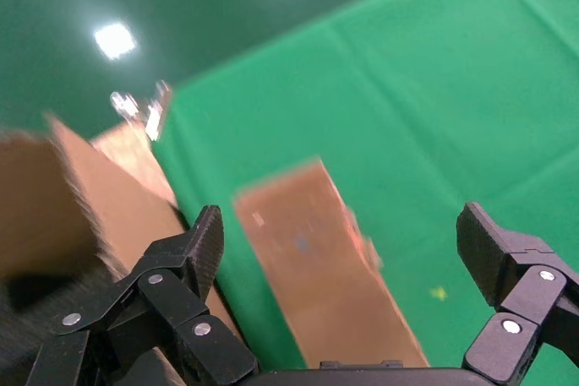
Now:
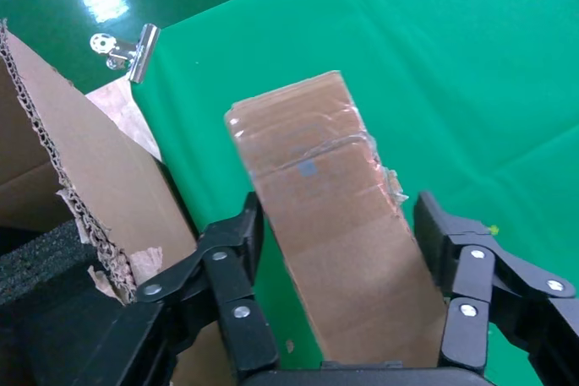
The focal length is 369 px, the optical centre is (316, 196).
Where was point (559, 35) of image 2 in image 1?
[538, 78]
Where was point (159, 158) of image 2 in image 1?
[175, 205]
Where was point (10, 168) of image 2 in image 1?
[50, 226]
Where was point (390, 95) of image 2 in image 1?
[384, 141]
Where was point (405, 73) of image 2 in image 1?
[397, 119]
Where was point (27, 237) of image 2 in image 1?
[59, 283]
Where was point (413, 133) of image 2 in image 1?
[407, 175]
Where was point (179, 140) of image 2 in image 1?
[195, 190]
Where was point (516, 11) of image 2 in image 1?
[496, 58]
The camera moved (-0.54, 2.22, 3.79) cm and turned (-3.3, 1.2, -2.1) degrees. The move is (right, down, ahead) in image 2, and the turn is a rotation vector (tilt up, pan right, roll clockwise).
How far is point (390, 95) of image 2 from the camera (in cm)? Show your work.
Same point in image 1: (384, 141)
Lens distortion: small
With the camera's turn undone = (384, 141) rotated by (3.3, -1.2, 2.1) degrees = (379, 122)
Shift in y = 122 - 95 = 27 px
Pixels from centre = 122 - 196 = -74 px
Depth = (focal length * move down - pixels from centre * move ahead) / shift = (369 * 2.22 - (-74) * 3.79) / 27 = (819.18 - (-280.46)) / 27 = 1099.64 / 27 = 40.7 cm
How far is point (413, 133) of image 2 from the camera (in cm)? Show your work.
Same point in image 1: (407, 175)
Lens distortion: small
With the camera's turn undone = (407, 175) rotated by (3.3, -1.2, 2.1) degrees = (400, 157)
Shift in y = 157 - 133 = 24 px
Pixels from centre = 157 - 196 = -39 px
Depth = (focal length * move down - pixels from centre * move ahead) / shift = (369 * 2.22 - (-39) * 3.79) / 24 = (819.18 - (-147.81)) / 24 = 966.99 / 24 = 40.3 cm
